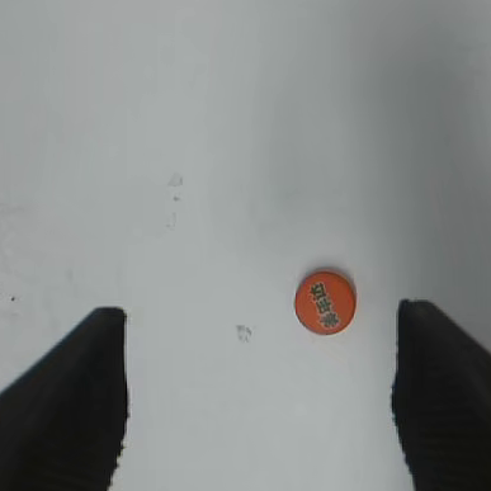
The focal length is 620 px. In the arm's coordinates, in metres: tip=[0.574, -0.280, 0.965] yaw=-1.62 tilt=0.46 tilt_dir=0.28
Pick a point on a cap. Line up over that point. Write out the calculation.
Cap: at (325, 302)
Where the gripper would land: (313, 280)
Offset right in the picture ≈ 0.004 m
Offset up in the picture ≈ -0.010 m
Picture right, in the arm's axes = (cos(yaw), sin(yaw)) = (cos(-1.62), sin(-1.62)) = (-0.049, -0.999)
Picture up, in the arm's axes = (-sin(yaw), cos(yaw)) = (0.999, -0.049)
Move = offset right × picture right + offset up × picture up = 0.004 × (-0.049, -0.999) + (-0.010) × (0.999, -0.049) = (-0.010, -0.004) m
New position = tip + move = (0.574, -0.280) + (-0.010, -0.004) = (0.564, -0.284) m
Length of the move = √((-0.010)² + (-0.004)²) = 0.011 m
Already lined up (within 0.02 m)? 0.011 < 0.02, so yes
